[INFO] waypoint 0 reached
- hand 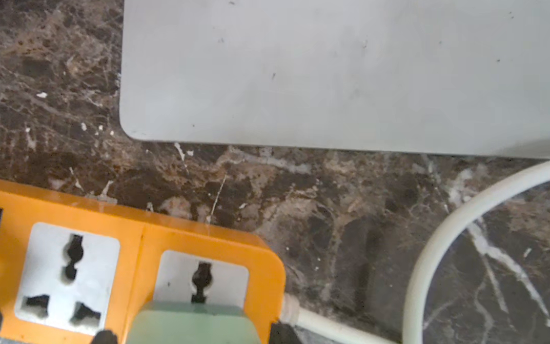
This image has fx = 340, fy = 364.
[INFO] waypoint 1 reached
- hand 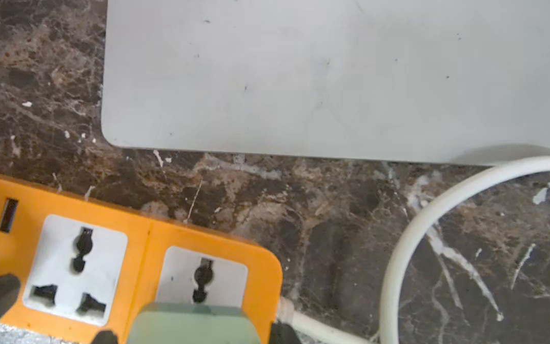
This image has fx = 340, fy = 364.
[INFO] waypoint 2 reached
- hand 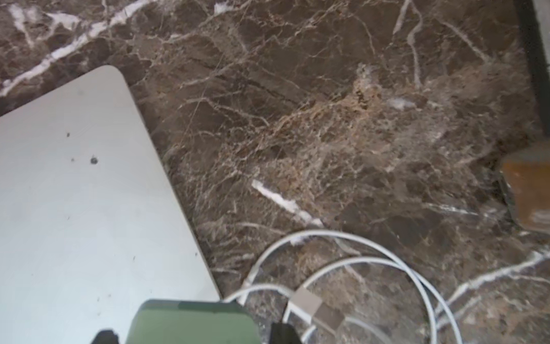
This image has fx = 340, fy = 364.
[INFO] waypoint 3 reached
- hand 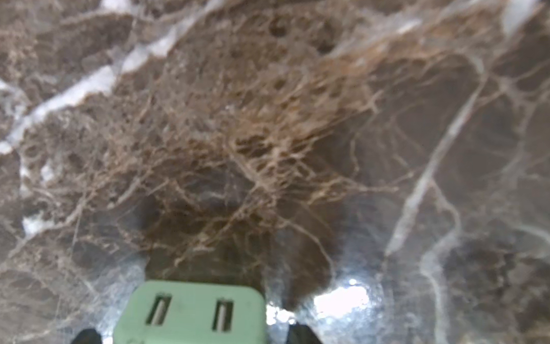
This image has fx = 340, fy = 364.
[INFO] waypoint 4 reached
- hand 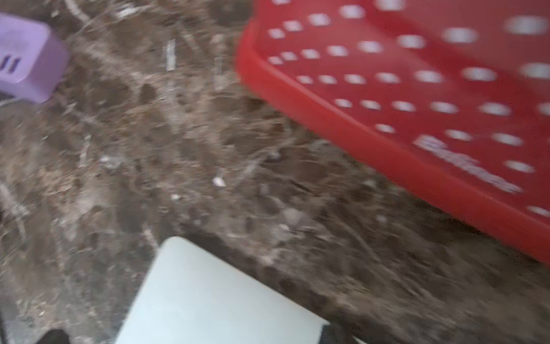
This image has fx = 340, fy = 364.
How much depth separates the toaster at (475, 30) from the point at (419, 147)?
Roughly 6.8 cm farther from the camera.
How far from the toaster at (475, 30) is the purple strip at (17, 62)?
26.6 cm or so.
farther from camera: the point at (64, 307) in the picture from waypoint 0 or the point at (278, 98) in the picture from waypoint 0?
The point at (278, 98) in the picture from waypoint 0.
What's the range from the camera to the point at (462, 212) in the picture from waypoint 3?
It's roughly 10.1 cm from the lens.
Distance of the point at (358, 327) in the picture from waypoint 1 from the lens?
20.1 cm.
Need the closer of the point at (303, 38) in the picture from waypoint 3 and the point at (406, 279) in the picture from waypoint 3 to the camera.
That's the point at (303, 38) in the picture from waypoint 3.
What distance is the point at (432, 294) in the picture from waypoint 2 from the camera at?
Roughly 24.2 cm from the viewpoint.
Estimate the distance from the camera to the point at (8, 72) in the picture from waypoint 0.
Depth: 13.5 cm.
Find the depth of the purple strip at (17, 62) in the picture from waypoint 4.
About 21.4 cm from the camera.
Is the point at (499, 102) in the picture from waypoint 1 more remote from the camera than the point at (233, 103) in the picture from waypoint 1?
Yes.
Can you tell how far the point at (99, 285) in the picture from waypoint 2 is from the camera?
Estimated at 18.2 cm.
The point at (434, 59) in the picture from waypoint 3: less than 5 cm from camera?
No.
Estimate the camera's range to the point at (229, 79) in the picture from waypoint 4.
It's roughly 25.2 cm from the lens.
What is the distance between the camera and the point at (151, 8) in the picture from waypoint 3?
Maybe 7.9 cm.
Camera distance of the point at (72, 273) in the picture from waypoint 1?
The depth is 12.2 cm.
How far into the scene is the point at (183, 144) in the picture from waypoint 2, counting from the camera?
Depth: 20.3 cm.
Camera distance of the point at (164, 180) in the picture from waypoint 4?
Somewhere near 22.9 cm.
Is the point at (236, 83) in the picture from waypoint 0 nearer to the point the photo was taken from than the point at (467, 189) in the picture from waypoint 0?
Yes.
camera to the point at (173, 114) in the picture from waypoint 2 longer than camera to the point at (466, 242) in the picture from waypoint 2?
No.
